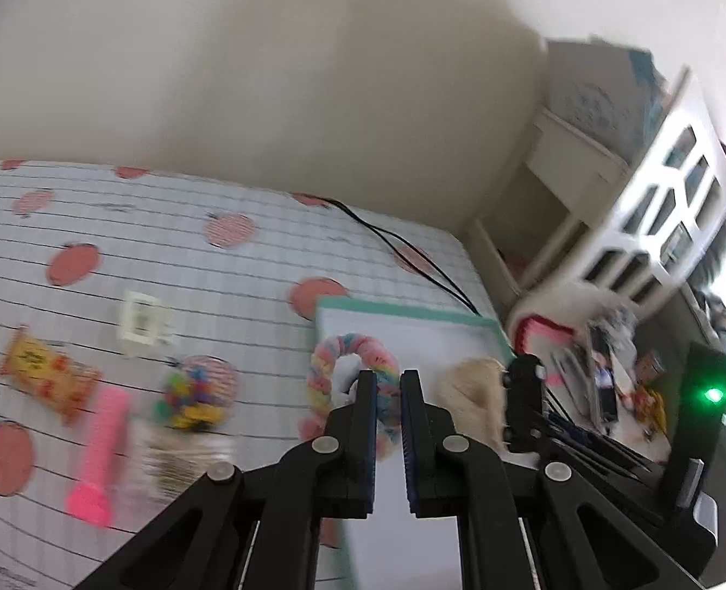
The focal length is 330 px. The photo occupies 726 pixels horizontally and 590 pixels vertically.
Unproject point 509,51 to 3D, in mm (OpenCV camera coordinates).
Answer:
(236, -408, 406)

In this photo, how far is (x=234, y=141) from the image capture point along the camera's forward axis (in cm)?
48.2

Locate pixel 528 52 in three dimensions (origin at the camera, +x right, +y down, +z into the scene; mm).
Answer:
(274, -417, 404)

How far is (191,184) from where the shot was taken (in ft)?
1.382

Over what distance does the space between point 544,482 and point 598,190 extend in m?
0.469

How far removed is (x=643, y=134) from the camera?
28.8cm

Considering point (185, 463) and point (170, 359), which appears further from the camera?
point (170, 359)

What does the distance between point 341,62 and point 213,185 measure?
0.268 m

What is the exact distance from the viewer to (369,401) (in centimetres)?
9.9

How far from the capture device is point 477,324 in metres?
0.401

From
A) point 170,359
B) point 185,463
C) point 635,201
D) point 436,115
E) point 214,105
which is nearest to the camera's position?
point 185,463

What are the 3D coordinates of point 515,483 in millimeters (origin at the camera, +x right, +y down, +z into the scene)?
(36, 46, 65)

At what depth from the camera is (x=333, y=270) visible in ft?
1.332

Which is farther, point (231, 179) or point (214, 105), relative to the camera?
point (231, 179)

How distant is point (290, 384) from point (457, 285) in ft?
0.978

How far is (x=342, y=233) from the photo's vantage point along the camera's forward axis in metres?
0.463

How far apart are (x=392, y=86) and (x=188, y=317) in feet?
1.453

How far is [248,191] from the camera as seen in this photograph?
0.453 metres

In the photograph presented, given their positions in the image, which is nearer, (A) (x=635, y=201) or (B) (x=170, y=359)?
(B) (x=170, y=359)

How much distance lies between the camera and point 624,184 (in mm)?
292

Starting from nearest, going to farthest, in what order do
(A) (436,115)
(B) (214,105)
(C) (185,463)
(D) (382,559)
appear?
(C) (185,463), (D) (382,559), (B) (214,105), (A) (436,115)

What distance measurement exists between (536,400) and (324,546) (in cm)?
19.0

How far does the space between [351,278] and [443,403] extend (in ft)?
0.611
